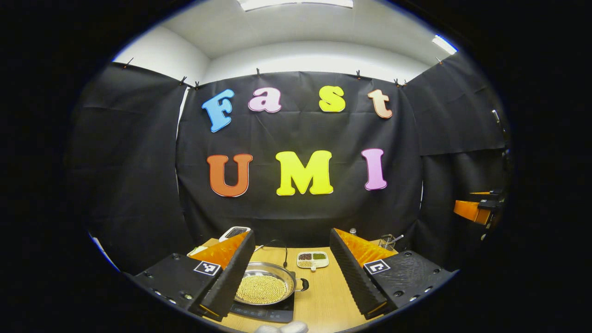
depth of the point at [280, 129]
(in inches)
approx. 32.9 in
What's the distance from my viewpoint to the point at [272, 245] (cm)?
approx. 78.3 cm
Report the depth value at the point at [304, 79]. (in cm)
approx. 83.9 cm
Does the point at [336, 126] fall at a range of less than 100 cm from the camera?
yes
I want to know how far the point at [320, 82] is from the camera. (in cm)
approx. 83.9 cm
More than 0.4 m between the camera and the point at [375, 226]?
yes
